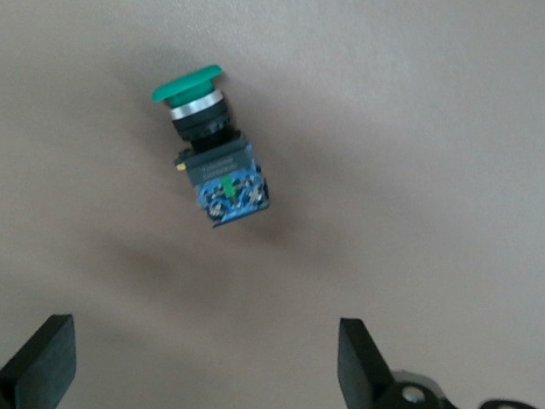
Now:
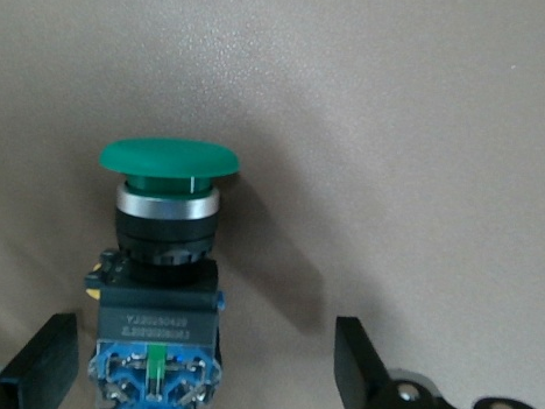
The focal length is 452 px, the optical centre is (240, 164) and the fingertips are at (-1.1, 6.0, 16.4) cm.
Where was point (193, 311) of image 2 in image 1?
[233, 151]
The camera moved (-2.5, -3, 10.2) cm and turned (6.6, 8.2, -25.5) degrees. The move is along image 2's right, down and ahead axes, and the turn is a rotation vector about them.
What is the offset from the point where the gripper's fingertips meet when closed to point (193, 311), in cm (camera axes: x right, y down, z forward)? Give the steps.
Match in image 1: (233, 151)
Lens distortion: small
With the camera's turn undone = (233, 151) rotated by (-6.6, -8.2, 25.5) degrees = (165, 186)
Shift in y = 186 - 311 = -125 px
Pixels from centre = 186 - 164 = 22 px
Depth = (focal length * move down - pixels from centre * move ahead) / shift = (452 * (-3) - 22 * 10.2) / (-125) = (-1356 - 224.4) / (-125) = -1580.4 / (-125) = 12.6 cm
Right of the camera = (x - centre x) * depth / focal length = (193 - 240) * 12.6 / 452 = -1.3 cm
Down from the camera = (y - centre y) * depth / focal length = (311 - 164) * 12.6 / 452 = 4.1 cm
From the fingertips = (right, down, depth) - fingertips = (-1.3, 4.1, 12.6) - (-1.1, 6.0, 16.4) = (-0.2, -1.9, -3.8) cm
Would the fingertips close on that exact spot? no
